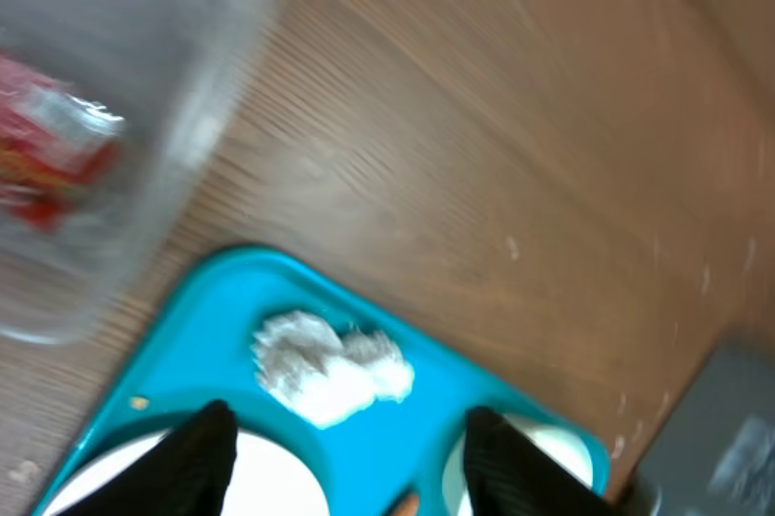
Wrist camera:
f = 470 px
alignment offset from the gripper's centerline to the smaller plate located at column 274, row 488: left 2.1 inches, down 8.5 inches
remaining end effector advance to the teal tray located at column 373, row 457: 7.1 inches
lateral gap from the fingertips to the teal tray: right 0.7 inches
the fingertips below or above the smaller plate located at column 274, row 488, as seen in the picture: above
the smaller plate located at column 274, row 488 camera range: 12.9 inches
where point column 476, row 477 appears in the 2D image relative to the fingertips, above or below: below
